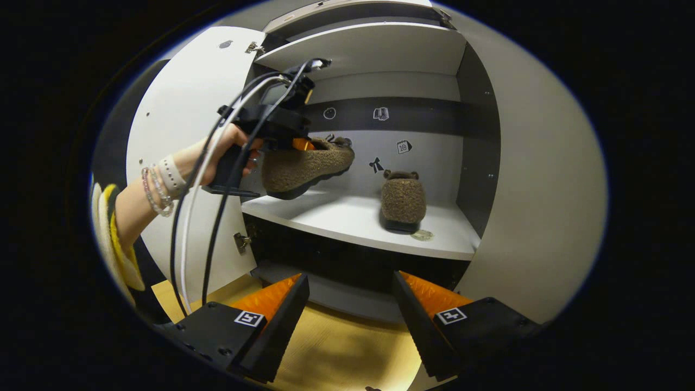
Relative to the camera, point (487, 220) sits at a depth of 0.19 m.
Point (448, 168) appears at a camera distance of 0.41 m.
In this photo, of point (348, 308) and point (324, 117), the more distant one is point (324, 117).
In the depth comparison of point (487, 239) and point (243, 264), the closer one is point (487, 239).
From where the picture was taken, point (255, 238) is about 0.40 m away.
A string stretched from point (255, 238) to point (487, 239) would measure 0.48 m.
